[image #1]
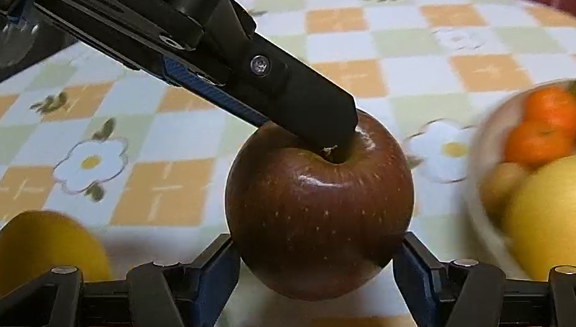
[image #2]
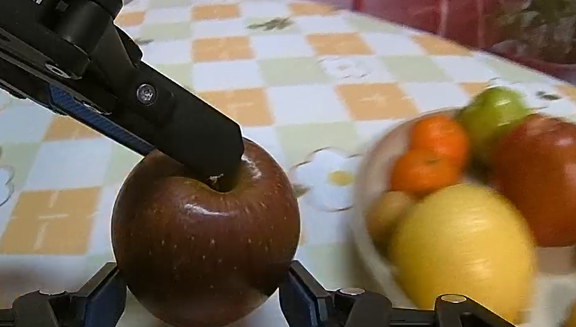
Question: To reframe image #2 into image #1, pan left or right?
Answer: left

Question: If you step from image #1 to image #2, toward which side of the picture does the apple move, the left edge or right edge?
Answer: left edge

